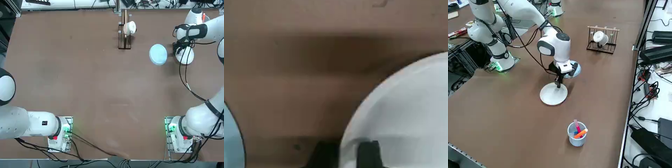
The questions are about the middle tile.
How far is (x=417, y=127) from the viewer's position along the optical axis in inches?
6.47

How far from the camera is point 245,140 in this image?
183mm

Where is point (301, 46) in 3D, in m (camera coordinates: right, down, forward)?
(-0.025, -0.028, 0.159)

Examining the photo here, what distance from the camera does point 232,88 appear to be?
171 mm

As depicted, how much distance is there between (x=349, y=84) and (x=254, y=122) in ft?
0.272

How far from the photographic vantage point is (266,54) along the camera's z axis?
0.162 metres

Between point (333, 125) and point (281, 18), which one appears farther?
point (333, 125)

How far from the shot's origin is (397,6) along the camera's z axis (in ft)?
0.483

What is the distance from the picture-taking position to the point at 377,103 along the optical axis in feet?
0.521

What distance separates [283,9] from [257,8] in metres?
0.018

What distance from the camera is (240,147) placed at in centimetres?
17.9

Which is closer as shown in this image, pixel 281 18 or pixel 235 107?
pixel 281 18

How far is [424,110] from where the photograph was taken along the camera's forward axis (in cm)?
16.0

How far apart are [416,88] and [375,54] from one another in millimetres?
40

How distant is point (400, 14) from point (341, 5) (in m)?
0.043

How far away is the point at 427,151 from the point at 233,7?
0.605 ft

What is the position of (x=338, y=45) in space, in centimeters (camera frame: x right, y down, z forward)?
(0.2, -2.8, 15.7)

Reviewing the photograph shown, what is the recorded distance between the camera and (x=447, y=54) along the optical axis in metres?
0.139

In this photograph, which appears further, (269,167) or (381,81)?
(269,167)

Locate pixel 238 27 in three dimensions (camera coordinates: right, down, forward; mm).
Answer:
(-68, -40, 158)
